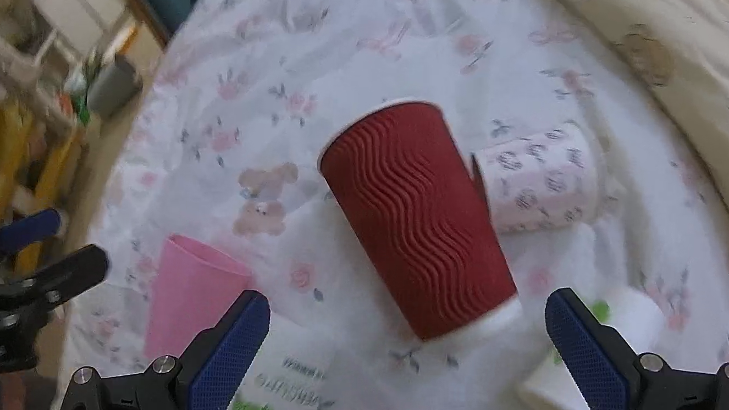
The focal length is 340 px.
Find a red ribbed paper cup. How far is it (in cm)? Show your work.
Location: (395, 171)
Edges: (366, 115), (487, 335)
Size in the image = sqrt((487 - 366)^2 + (335 - 115)^2) = 251 px
Actual size: about 12.9 cm
Distance from the camera = focal length * actual size / size in the image = 340 * 12.9 / 251 = 17.5 cm
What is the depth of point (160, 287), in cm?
17.0
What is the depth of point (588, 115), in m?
0.245
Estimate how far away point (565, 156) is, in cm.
17.8
